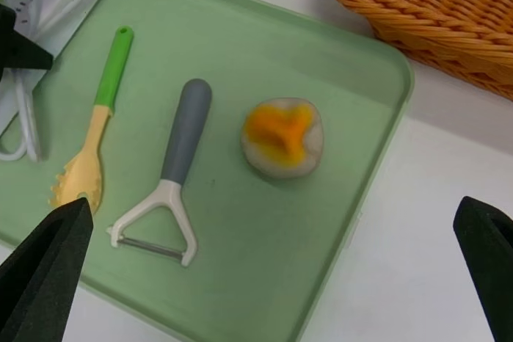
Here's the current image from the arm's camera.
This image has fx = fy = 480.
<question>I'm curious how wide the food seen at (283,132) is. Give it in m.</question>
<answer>Best guess: 0.058 m.</answer>
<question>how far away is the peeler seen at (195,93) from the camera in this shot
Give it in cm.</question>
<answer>Maybe 36.5 cm.</answer>
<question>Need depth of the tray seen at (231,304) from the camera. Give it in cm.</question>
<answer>It's 34.4 cm away.</answer>
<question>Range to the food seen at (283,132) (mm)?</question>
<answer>323 mm from the camera.</answer>
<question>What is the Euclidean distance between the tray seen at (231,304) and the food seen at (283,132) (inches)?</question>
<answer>Around 5.0 in.</answer>
